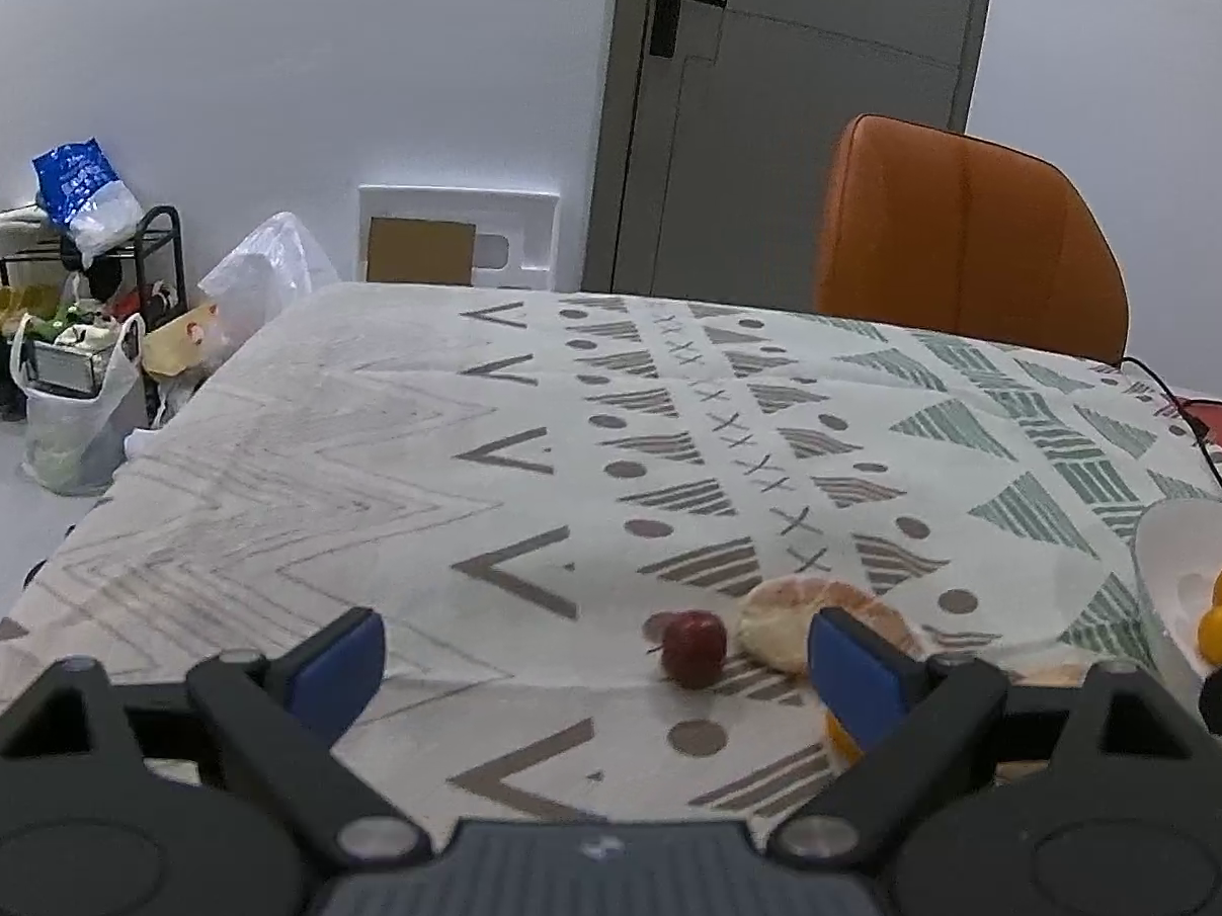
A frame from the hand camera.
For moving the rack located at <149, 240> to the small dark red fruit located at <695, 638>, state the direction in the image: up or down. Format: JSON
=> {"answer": "down"}
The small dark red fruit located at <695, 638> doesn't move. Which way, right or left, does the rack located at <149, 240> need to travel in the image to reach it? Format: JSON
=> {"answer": "right"}
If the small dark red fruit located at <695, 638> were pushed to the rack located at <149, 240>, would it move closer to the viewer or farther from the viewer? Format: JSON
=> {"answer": "farther"}
